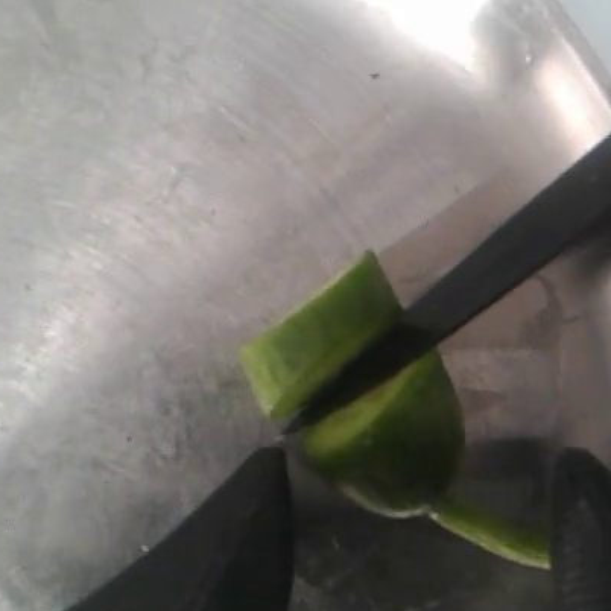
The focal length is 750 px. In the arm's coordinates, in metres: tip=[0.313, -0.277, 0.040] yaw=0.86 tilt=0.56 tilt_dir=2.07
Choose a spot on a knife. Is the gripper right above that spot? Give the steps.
Knife: pixel (590, 196)
Going straight down, the gripper lands at: (423, 502)
Error right in the image ~ 0.034 m
Error up in the image ~ 0.056 m
Image right, in the arm's axes = (cos(yaw), sin(yaw)) = (cos(0.86), sin(0.86)) = (0.652, 0.758)
Image up, in the arm's axes = (-sin(yaw), cos(yaw)) = (-0.758, 0.652)
Move = error right * image right + error up * image up = 0.034 * (0.652, 0.758) + 0.056 * (-0.758, 0.652) = (-0.020, 0.062) m
Target = tip + move = (0.313, -0.277) + (-0.020, 0.062) = (0.293, -0.215) m
Length of the move = sqrt((-0.020)**2 + 0.062**2) = 0.065 m
Lined up (within 0.02 m)? 0.065 >= 0.02, so no
